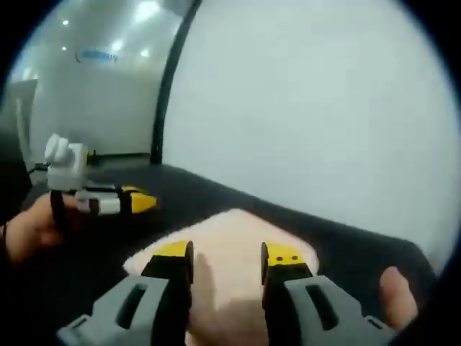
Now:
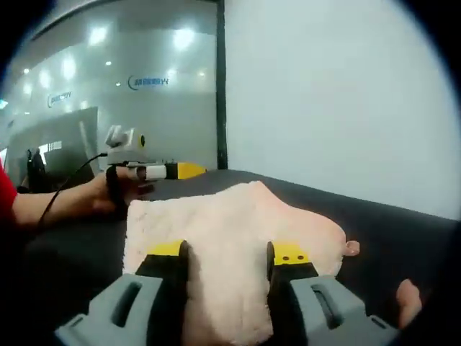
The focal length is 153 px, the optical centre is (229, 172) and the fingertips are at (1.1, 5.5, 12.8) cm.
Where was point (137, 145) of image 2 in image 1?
[83, 166]
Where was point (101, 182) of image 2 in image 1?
[45, 211]
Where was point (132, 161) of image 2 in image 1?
[81, 191]
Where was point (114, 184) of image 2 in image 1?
[61, 214]
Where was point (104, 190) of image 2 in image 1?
[50, 222]
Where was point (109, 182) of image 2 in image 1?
[54, 214]
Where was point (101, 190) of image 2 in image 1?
[46, 222]
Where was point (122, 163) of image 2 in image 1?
[68, 190]
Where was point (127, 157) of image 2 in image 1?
[74, 183]
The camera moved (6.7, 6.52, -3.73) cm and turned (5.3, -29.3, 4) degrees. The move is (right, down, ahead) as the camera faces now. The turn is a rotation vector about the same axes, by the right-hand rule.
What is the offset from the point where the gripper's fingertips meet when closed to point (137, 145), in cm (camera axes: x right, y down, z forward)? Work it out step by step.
In image 1: (83, 166)
Lens distortion: too large to triangulate
Depth ~ 23.5 cm
Right of the camera ~ -16.5 cm
Down from the camera ~ -4.8 cm
Offset = (right, down, depth) - fingertips = (-16.5, -4.8, 23.5) - (1.1, 5.5, 12.8) = (-17.6, -10.3, 10.7) cm
Between the fingers? no
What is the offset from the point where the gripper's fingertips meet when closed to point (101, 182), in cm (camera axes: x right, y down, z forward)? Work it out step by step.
In image 1: (45, 211)
Lens distortion: too large to triangulate
Depth ~ 20.8 cm
Right of the camera ~ -23.9 cm
Down from the camera ~ 1.7 cm
Offset = (right, down, depth) - fingertips = (-23.9, 1.7, 20.8) - (1.1, 5.5, 12.8) = (-25.0, -3.8, 8.0) cm
Between the fingers? no
